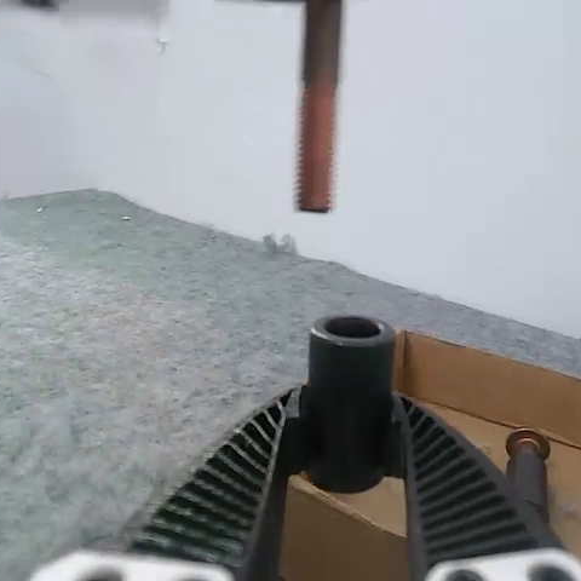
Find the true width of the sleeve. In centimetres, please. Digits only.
2.0

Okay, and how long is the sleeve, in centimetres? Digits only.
3.8

